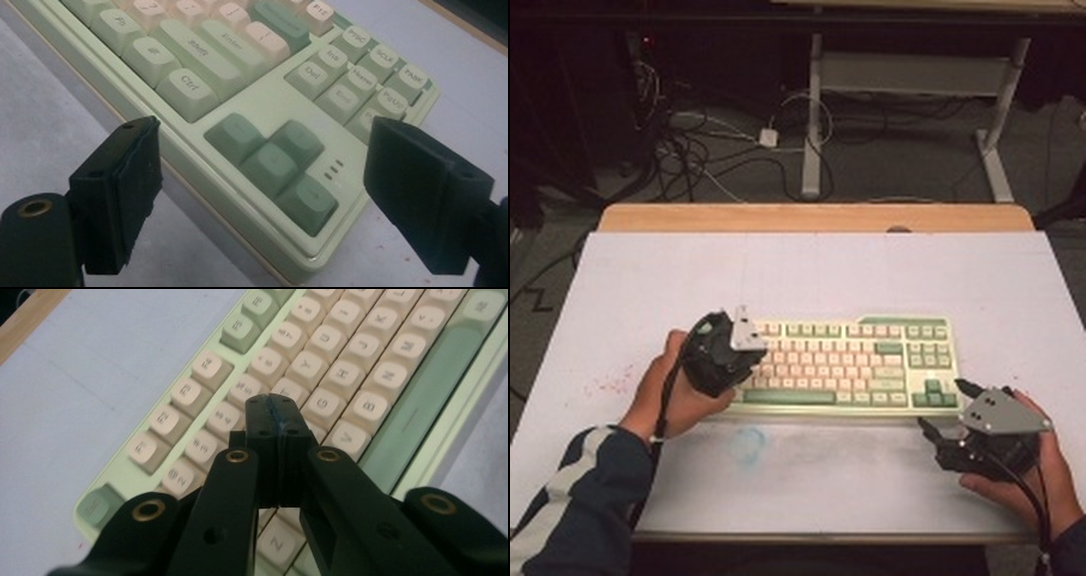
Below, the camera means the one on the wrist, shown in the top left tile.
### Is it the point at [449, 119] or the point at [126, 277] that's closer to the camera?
I'd say the point at [126, 277].

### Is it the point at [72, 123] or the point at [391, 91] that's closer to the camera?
I'd say the point at [72, 123].

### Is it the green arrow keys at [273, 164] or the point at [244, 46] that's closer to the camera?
I'd say the green arrow keys at [273, 164].

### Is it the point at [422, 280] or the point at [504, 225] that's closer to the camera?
I'd say the point at [504, 225].

